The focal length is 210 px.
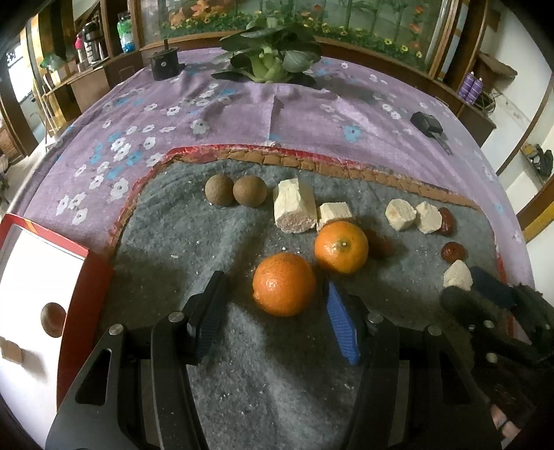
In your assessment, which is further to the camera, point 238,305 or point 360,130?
point 360,130

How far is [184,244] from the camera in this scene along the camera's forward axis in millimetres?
135

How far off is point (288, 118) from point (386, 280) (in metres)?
0.20

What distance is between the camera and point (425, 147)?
240 mm

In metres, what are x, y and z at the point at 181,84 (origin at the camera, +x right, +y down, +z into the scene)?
(-0.161, -0.244, 0.284)

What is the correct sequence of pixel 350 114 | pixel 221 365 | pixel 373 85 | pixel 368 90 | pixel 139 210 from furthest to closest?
pixel 373 85 > pixel 368 90 > pixel 350 114 > pixel 139 210 > pixel 221 365

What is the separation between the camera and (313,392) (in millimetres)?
91

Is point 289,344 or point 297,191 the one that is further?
point 297,191

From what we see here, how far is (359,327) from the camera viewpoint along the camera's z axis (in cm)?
7.1

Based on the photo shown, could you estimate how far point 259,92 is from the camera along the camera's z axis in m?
0.26

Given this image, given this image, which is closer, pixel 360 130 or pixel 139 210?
pixel 139 210

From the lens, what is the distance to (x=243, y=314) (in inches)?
4.53

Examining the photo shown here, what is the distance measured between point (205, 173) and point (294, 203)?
78 mm

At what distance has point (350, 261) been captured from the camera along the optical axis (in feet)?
0.38

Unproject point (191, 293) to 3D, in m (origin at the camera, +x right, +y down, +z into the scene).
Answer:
(-0.050, 0.041, 0.118)

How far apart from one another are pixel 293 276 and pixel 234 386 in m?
0.07

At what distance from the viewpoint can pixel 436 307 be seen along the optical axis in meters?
0.12

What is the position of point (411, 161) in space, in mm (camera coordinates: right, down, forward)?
(159, -75, 202)

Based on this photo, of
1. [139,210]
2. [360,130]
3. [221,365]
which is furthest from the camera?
[360,130]

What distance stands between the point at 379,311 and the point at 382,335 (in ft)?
0.22

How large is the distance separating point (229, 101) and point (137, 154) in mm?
138

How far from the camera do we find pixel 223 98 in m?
0.25
